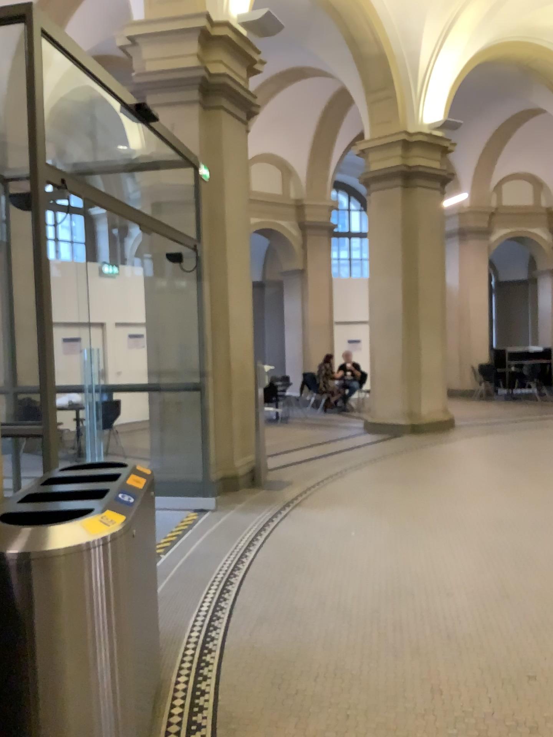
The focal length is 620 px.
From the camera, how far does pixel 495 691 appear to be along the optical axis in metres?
2.72

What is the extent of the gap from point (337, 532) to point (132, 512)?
2.76 m

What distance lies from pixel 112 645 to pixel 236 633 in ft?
4.74

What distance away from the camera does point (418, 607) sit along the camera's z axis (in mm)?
3535

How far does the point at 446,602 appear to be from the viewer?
3.60m

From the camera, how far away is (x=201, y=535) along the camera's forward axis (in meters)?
4.92

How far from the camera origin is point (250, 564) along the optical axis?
4285mm

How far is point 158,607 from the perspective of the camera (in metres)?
3.61

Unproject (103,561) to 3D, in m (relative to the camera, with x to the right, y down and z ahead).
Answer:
(-0.54, 0.60, 1.92)

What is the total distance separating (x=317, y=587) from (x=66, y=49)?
11.4 ft

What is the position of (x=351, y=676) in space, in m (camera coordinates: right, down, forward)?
(0.34, 1.42, 2.84)

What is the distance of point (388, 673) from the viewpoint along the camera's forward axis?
2.86 metres

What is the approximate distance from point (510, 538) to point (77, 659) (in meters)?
3.63

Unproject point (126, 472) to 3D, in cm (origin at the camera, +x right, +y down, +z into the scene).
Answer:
(-65, 46, 269)

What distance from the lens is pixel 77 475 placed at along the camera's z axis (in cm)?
262

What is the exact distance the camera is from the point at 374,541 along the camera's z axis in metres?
4.66
